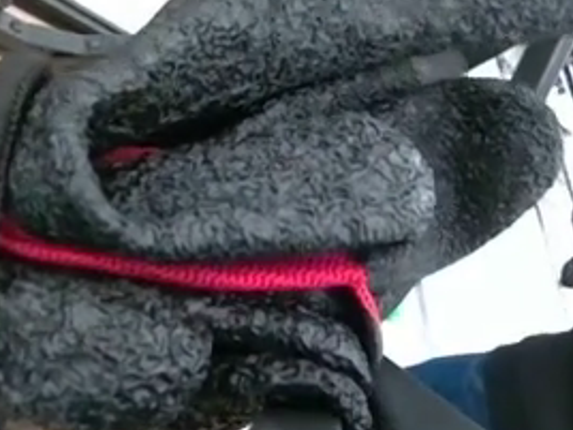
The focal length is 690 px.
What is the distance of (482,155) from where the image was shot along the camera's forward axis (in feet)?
0.362

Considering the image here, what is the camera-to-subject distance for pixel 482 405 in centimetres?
90.5

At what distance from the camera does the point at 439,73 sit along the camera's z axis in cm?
10.5

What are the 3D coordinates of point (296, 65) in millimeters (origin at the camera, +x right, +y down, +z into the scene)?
(1, -20, 97)

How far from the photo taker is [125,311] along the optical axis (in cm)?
9.2

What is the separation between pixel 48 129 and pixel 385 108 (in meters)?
0.049

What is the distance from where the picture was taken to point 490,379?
917 millimetres

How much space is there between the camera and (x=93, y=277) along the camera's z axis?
9.4cm

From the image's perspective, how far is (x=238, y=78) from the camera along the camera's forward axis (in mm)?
97

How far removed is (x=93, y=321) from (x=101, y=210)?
15 millimetres

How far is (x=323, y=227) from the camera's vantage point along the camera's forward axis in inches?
3.63

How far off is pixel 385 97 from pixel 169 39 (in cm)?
3.2

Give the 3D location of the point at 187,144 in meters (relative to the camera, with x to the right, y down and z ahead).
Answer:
(-0.014, -0.010, 0.100)

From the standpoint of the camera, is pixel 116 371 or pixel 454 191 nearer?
pixel 116 371

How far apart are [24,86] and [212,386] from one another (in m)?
0.049

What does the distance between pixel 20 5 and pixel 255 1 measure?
0.500 meters

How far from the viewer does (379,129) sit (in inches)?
3.90

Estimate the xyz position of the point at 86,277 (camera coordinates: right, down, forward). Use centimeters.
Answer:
(-2.7, 0.9, 9.4)
